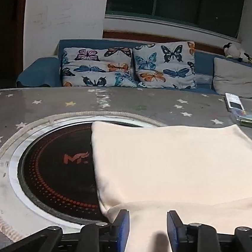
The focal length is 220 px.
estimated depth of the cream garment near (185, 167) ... 0.28 m
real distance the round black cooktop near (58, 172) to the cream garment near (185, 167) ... 0.17 m
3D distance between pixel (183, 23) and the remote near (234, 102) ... 2.61 m
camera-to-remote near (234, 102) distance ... 0.59 m
